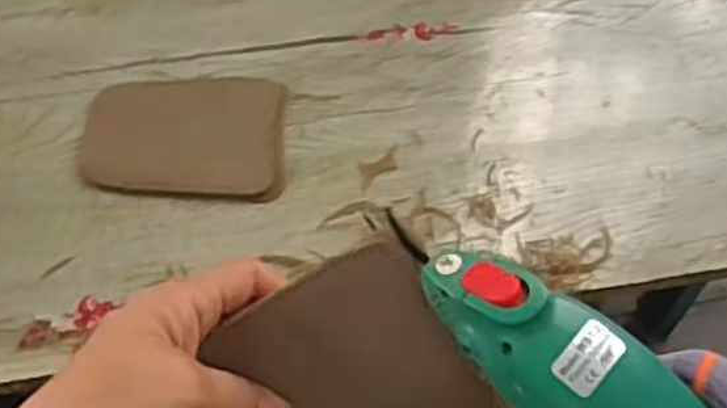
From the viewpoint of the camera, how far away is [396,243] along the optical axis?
34.2 centimetres

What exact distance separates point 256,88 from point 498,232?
0.187m

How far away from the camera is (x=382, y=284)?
34.4cm

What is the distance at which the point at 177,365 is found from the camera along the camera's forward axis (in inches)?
12.58

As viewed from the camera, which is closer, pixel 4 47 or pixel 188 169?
pixel 188 169

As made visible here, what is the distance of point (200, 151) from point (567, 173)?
0.232 meters

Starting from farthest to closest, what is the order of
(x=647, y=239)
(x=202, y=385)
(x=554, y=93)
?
1. (x=554, y=93)
2. (x=647, y=239)
3. (x=202, y=385)

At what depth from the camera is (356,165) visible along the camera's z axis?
56.1 centimetres

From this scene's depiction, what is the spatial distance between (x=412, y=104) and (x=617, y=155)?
0.140 m

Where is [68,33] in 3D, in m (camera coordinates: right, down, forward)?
(-0.201, -0.118, 0.620)

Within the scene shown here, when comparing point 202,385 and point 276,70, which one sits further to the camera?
point 276,70

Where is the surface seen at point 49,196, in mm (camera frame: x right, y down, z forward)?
(-186, -5, 543)

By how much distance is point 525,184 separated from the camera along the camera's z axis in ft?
1.811

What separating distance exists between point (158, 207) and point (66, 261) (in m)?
0.059

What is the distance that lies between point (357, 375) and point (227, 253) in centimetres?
19.5

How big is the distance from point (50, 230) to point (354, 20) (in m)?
0.251

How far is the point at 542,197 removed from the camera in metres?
0.548

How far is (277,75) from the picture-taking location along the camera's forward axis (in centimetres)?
60.2

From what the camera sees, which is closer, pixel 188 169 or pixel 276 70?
pixel 188 169

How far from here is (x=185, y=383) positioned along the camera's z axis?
318mm

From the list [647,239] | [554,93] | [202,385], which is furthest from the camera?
[554,93]

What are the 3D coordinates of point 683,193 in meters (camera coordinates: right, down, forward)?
(0.205, -0.007, 0.557)

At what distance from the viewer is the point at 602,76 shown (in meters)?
0.609
